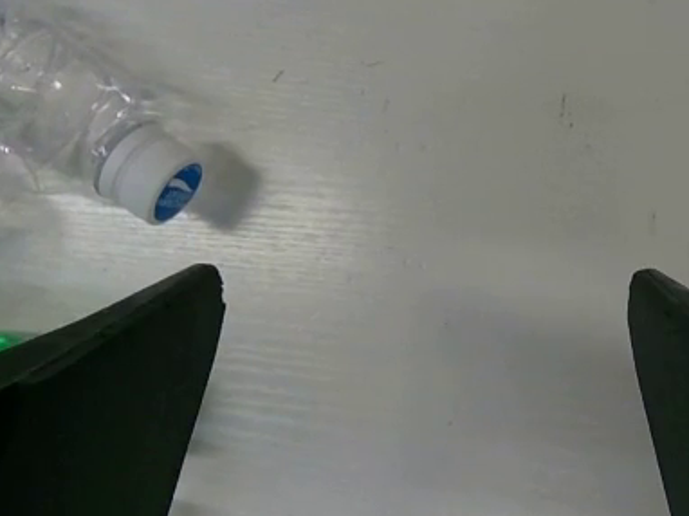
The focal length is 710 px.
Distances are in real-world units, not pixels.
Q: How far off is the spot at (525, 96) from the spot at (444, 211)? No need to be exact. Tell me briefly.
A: 0.06 m or so.
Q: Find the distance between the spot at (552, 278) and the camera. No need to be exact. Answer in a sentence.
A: The spot at (552, 278) sits about 0.27 m away.
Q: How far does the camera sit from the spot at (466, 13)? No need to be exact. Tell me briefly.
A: Roughly 0.27 m from the viewpoint.
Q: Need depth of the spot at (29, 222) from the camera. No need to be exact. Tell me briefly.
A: About 0.31 m from the camera.
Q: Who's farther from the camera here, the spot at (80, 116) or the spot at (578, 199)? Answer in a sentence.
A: The spot at (80, 116) is farther.
